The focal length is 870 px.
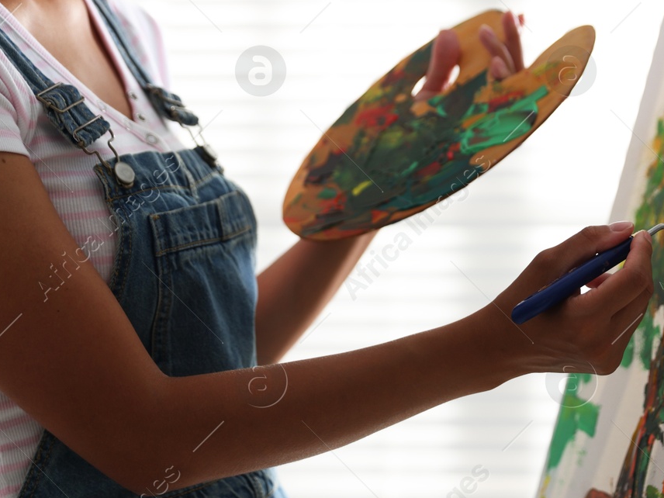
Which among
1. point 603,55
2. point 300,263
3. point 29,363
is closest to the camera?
point 29,363

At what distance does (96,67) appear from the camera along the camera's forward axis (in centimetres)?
92

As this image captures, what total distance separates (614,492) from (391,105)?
0.49 metres

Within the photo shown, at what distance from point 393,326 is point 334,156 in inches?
31.2

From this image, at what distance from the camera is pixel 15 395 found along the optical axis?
654 mm

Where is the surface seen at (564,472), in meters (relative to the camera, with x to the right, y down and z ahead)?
(0.26, 0.25, 0.97)

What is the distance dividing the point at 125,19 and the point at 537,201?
3.04 ft

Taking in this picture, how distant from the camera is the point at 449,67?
0.99 m

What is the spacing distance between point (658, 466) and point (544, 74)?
38 centimetres

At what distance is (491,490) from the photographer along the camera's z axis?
1.76 metres

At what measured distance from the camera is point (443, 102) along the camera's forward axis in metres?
0.97

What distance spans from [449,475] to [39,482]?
45.6 inches

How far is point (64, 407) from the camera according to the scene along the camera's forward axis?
25.4 inches

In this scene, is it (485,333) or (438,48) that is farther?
(438,48)

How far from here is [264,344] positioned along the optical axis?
1.08m

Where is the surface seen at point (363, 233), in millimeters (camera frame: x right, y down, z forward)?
(34, -17, 926)

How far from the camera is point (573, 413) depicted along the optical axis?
985mm

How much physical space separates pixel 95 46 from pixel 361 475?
1140mm

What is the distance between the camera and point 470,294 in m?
1.73

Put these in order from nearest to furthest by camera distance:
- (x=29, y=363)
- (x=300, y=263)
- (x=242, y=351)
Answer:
(x=29, y=363), (x=242, y=351), (x=300, y=263)

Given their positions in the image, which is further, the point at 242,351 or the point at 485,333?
the point at 242,351

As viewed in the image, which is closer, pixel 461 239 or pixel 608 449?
pixel 608 449

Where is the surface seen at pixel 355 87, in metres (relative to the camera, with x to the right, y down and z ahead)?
(0.05, -0.32, 1.73)
